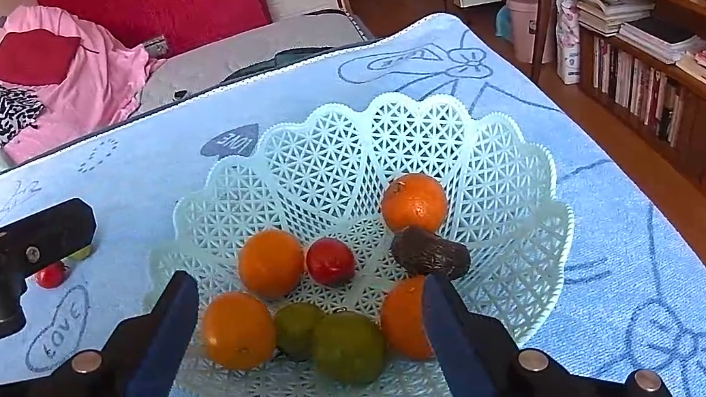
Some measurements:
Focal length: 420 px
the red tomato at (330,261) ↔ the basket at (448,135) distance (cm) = 10.5
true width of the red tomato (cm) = 2.8
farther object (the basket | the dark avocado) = basket
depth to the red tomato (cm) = 22.1
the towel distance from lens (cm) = 17.6
